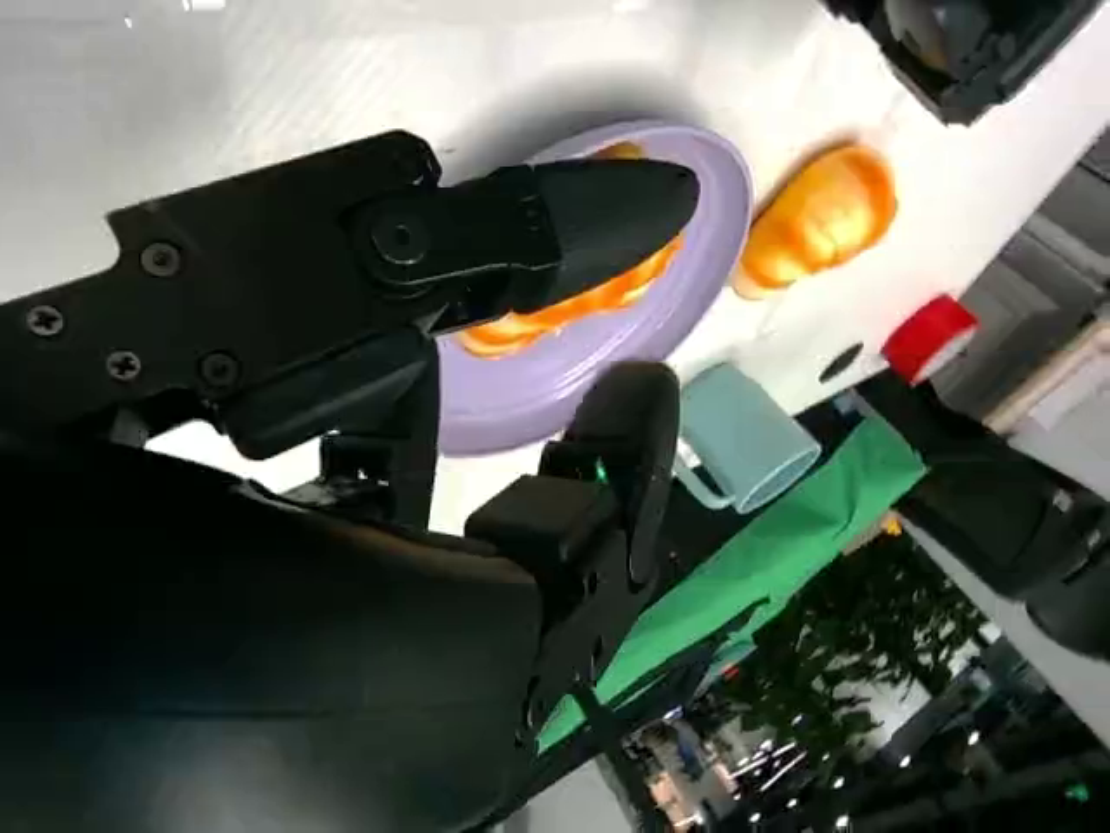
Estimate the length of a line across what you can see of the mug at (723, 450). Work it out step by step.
Physical size ≈ 9.0 cm
Edges: (687, 487), (773, 401)
Size in pixels = √((773 - 687)² + (487 - 401)²) = 122 px
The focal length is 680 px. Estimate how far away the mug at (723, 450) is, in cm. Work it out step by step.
Distance from the camera = focal length × physical size / size in pixels = 680 × 9.0 / 122 = 50.2 cm
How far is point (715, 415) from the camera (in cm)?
50.7
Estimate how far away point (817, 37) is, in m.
0.297
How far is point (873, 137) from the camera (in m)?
0.390
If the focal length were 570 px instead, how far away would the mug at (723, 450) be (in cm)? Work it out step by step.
Distance from the camera = focal length × physical size / size in pixels = 570 × 9.0 / 122 = 42.0 cm
